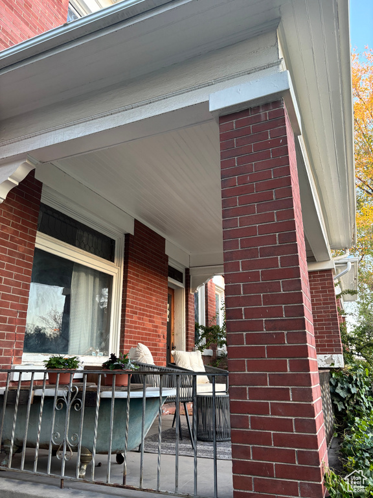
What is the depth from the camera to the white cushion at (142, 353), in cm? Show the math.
Opposite edges: (128, 356), (152, 356)
Physical span across the view ≈ 29.4 cm
Apparent span = 152 − 128 = 24 px
Focal length ≈ 370 px
Distance = focal length × physical span / apparent span = 370 × 29.4 / 24 = 453.2 cm
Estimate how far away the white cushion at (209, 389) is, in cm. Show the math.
Opposite edges: (196, 389), (226, 388)
Physical span across the view ≈ 37.5 cm
Apparent span = √((226 − 196)² + (389 − 388)²) = 30 px
Distance = focal length × physical span / apparent span = 370 × 37.5 / 30 = 462.5 cm
